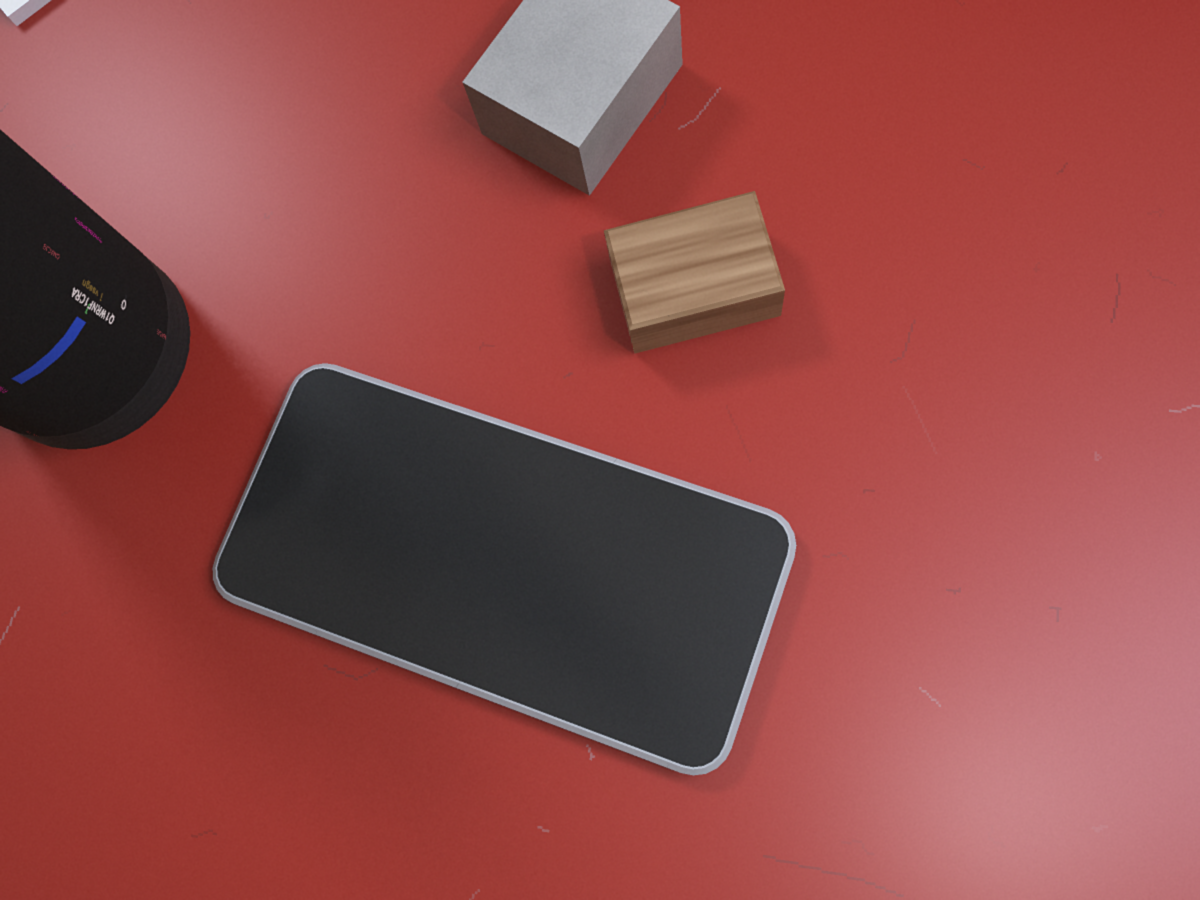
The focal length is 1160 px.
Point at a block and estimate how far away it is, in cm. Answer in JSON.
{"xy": [575, 81], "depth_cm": 32.5}
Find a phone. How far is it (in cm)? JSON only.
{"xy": [510, 565], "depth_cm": 31.4}
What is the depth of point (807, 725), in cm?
30.4
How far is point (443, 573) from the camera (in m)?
0.32
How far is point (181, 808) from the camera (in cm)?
31.4
